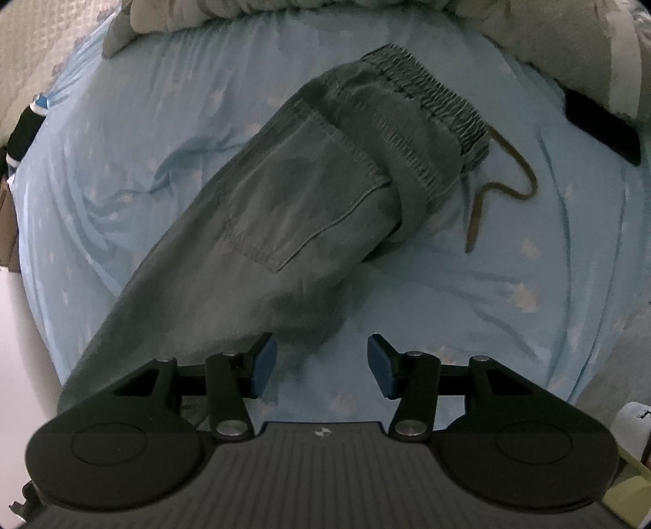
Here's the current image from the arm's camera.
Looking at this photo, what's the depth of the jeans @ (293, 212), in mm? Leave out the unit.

269

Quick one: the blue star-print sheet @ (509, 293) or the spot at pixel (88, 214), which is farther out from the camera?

spot at pixel (88, 214)

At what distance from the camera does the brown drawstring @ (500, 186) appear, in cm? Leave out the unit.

27.9

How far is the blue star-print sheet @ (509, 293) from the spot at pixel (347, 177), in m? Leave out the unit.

0.198

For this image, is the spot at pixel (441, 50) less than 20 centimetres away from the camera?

no

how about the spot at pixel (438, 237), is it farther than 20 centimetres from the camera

yes

